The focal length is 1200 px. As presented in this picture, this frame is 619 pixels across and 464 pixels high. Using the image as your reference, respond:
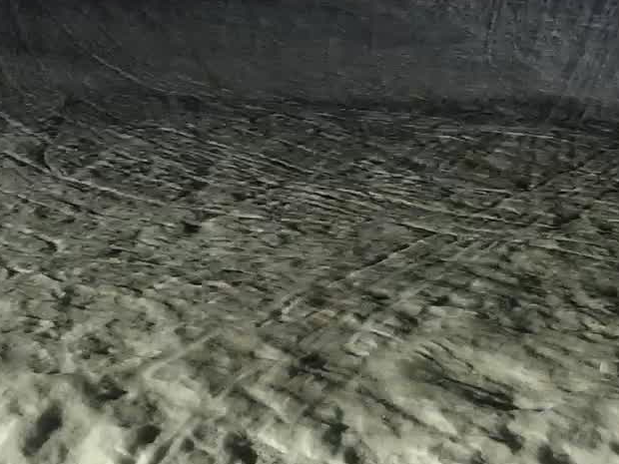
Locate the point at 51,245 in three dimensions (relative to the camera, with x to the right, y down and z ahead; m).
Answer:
(-1.38, 0.06, 6.78)

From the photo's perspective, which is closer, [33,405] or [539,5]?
[33,405]

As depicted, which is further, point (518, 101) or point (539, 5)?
point (539, 5)

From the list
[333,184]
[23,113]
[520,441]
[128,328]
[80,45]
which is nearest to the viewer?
[520,441]

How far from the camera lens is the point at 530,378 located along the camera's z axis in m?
4.77

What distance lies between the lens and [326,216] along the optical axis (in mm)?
7025

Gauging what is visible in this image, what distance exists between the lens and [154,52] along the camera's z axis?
39.9ft

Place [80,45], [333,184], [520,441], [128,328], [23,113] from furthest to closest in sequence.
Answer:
[80,45], [23,113], [333,184], [128,328], [520,441]

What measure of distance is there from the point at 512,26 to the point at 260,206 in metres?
6.17

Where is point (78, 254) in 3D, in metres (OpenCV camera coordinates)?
(-1.20, 0.11, 6.60)

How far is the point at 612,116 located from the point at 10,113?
4.84 meters

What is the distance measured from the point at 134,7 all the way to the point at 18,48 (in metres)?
2.07

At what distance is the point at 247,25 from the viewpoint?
13.1m

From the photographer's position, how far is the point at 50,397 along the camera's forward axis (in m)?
5.01

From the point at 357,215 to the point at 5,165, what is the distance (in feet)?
9.23

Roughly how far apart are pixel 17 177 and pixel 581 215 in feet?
12.3

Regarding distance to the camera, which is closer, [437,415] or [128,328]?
[437,415]

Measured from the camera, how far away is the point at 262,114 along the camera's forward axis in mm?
9777

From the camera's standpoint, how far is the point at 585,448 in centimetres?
427

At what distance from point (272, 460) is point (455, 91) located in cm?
656

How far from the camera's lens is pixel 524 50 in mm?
11741

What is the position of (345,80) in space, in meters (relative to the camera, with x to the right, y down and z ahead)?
(0.34, -1.40, 11.07)

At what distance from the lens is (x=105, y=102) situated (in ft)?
33.8
